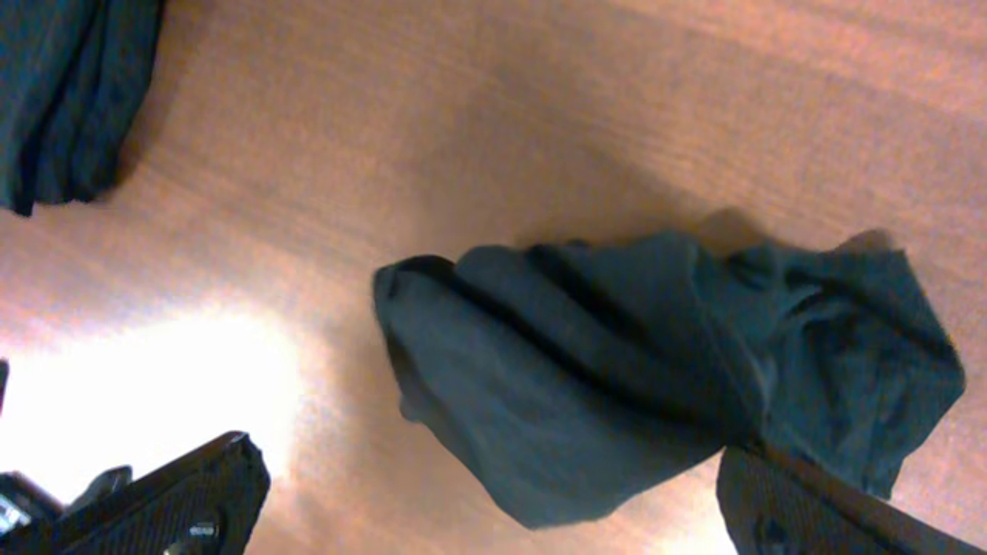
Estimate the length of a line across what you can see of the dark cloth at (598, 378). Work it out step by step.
Actual size ≈ 35.0 cm
Endpoints: (403, 396), (951, 347)
Size in the image = √((951 − 403)² + (396 − 347)²) = 550 px
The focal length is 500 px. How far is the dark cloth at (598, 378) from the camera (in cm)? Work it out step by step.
Distance from the camera = focal length × actual size / size in the image = 500 × 35.0 / 550 = 31.8 cm
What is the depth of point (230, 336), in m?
0.425
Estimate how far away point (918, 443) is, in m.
0.299
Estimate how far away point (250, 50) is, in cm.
43.9
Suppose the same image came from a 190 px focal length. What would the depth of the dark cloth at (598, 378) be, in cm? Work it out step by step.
Distance from the camera = focal length × actual size / size in the image = 190 × 35.0 / 550 = 12.1 cm
